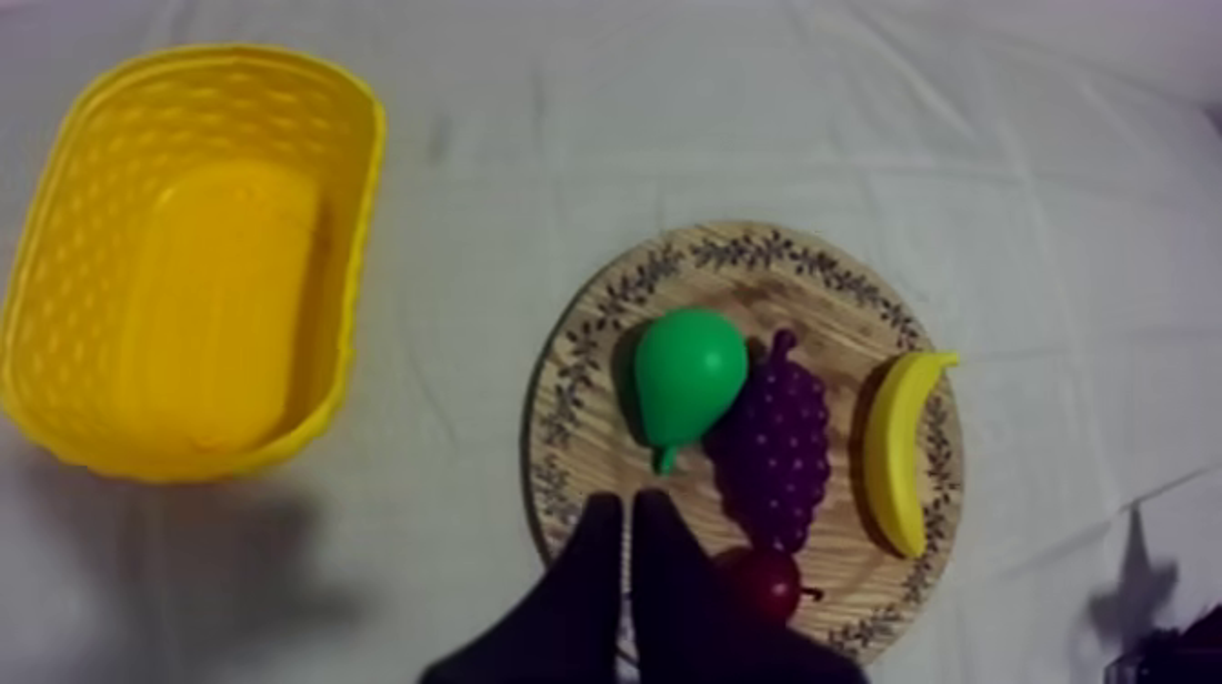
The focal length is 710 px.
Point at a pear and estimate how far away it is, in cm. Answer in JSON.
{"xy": [688, 373], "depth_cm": 39.6}
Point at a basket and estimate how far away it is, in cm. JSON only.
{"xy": [180, 255], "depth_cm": 38.8}
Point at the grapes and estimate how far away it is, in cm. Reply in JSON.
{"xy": [777, 446], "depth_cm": 41.0}
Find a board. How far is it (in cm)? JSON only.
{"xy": [562, 401], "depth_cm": 42.4}
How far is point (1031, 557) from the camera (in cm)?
49.7
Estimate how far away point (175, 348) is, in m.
0.373
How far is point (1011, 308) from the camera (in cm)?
56.1
